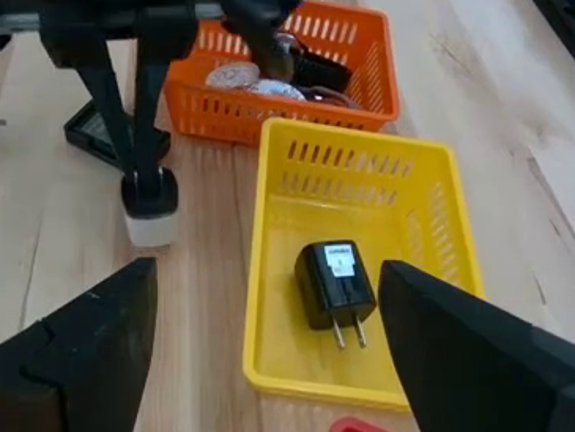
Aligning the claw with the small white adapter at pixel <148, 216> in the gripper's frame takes 0.050 meters left and 0.052 meters down.
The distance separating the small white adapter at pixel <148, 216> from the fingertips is 0.170 meters.
